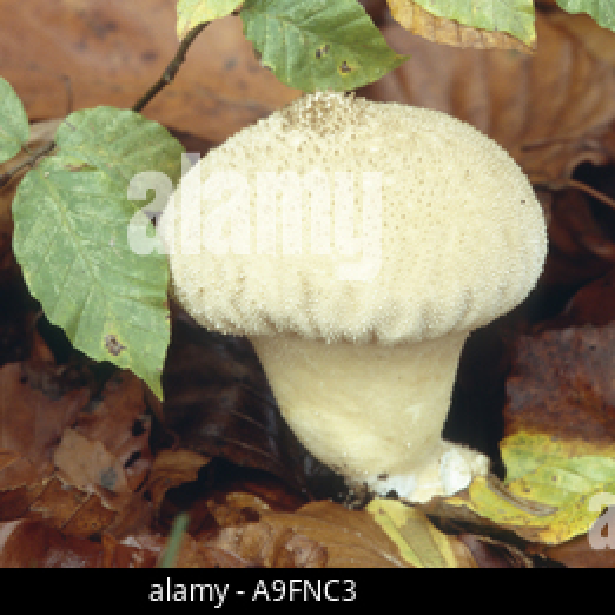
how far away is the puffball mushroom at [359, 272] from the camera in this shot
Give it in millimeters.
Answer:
approximately 256 mm
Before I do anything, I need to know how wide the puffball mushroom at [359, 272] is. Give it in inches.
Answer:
approximately 2.8 in
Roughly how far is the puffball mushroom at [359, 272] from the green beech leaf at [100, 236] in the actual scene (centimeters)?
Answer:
approximately 5.1 cm
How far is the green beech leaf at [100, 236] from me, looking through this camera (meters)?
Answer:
approximately 0.263 m
